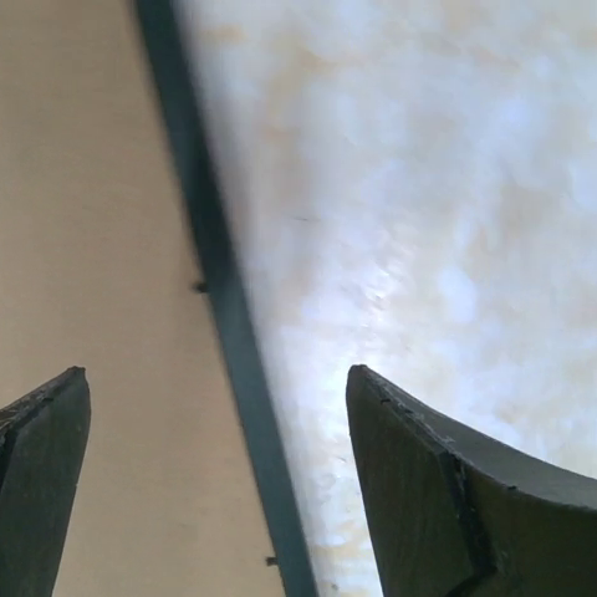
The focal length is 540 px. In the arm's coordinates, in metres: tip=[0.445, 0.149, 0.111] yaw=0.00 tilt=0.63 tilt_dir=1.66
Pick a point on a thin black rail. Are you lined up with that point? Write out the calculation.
Thin black rail: pixel (214, 249)
Spot straight below the gripper: (235, 300)
Error right in the picture ~ -0.009 m
Error up in the picture ~ 0.023 m
Picture right, in the arm's axes = (cos(yaw), sin(yaw)) = (cos(0.00), sin(0.00)) = (1.000, 0.000)
Picture up, in the arm's axes = (-sin(yaw), cos(yaw)) = (0.000, 1.000)
Move = error right * picture right + error up * picture up = -0.009 * (1.000, 0.000) + 0.023 * (0.000, 1.000) = (-0.009, 0.023) m
New position = tip + move = (0.445, 0.149) + (-0.009, 0.023) = (0.436, 0.172) m
Length of the move = sqrt((-0.009)**2 + 0.023**2) = 0.025 m
Lined up (within 0.02 m)? 0.025 >= 0.02, so no
